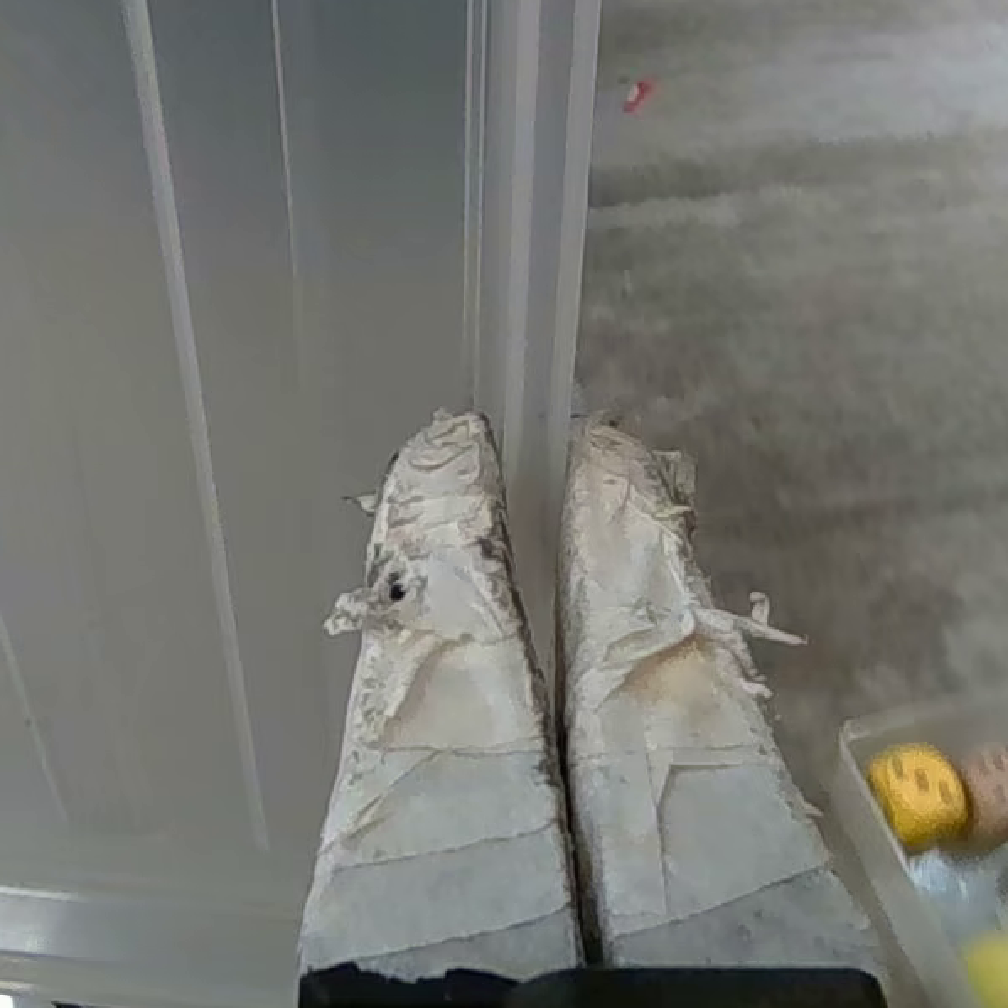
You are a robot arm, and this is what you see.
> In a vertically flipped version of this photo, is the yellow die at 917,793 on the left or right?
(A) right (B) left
(A)
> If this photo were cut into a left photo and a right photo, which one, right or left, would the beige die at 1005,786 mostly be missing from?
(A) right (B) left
(B)
